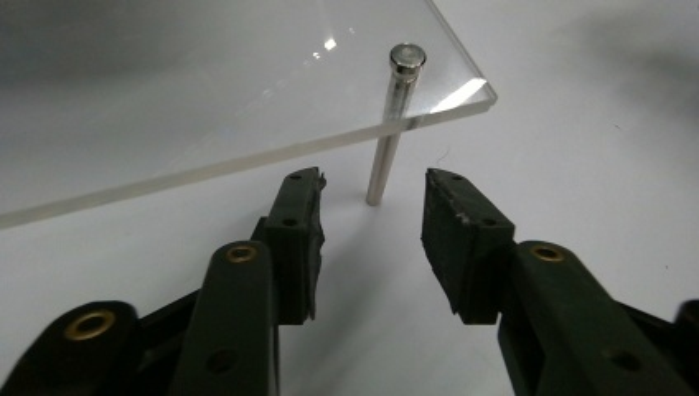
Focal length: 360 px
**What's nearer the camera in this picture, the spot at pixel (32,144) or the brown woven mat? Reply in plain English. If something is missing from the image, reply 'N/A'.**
N/A

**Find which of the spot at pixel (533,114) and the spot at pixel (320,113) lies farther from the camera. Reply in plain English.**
Depth comparison of the spot at pixel (533,114) and the spot at pixel (320,113): the farther is the spot at pixel (533,114).

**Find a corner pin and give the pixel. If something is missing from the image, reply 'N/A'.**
(388,139)

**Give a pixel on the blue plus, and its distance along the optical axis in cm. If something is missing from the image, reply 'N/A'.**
N/A

